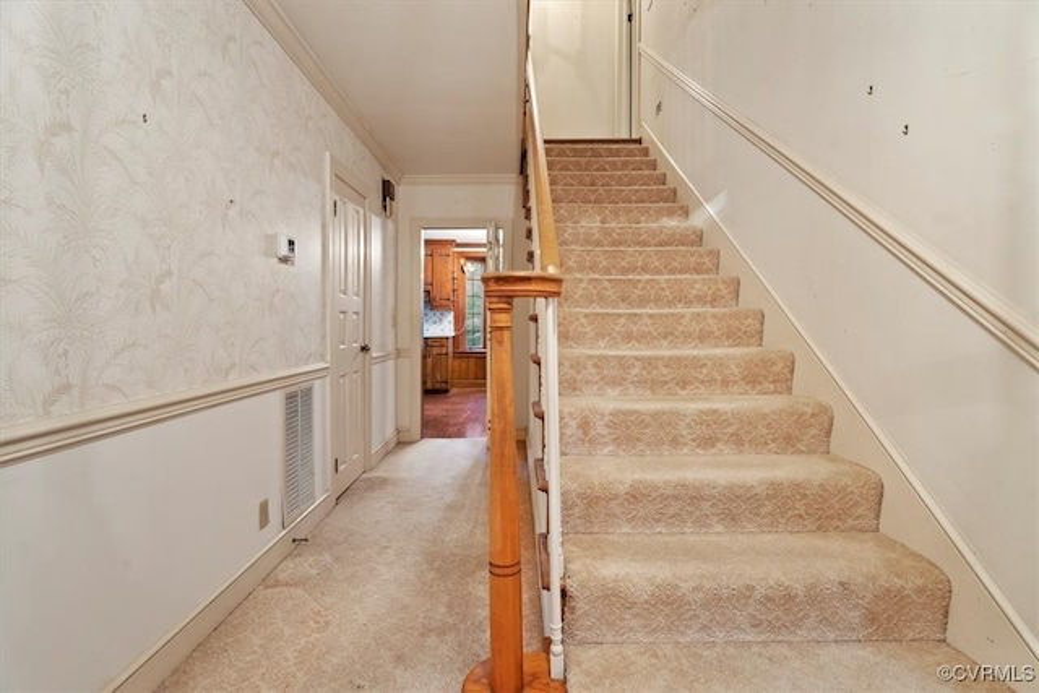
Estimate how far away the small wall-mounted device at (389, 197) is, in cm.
410.2
